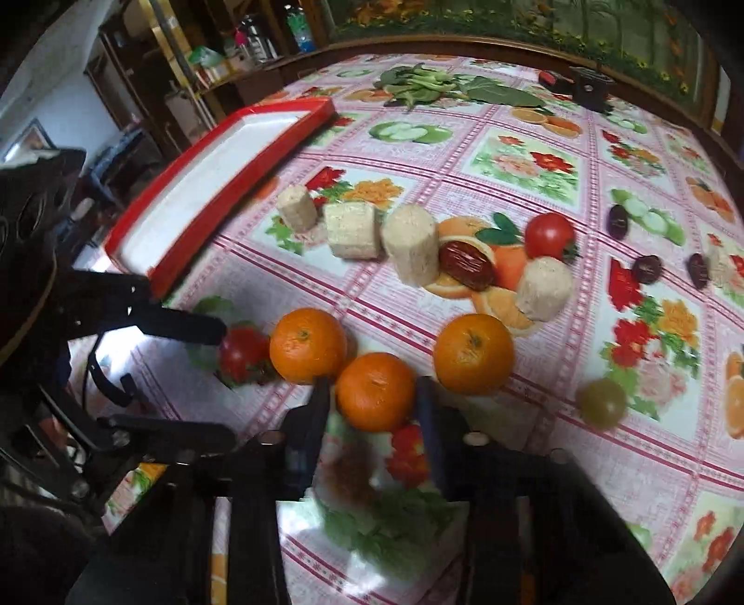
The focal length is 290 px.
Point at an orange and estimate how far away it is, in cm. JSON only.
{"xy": [375, 389], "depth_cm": 10.5}
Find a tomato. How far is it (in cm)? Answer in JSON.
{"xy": [548, 234], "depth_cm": 12.5}
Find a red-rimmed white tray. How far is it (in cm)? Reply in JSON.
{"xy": [171, 219], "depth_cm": 26.2}
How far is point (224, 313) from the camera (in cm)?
17.5
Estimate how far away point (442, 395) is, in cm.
12.3
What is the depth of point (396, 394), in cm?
10.5
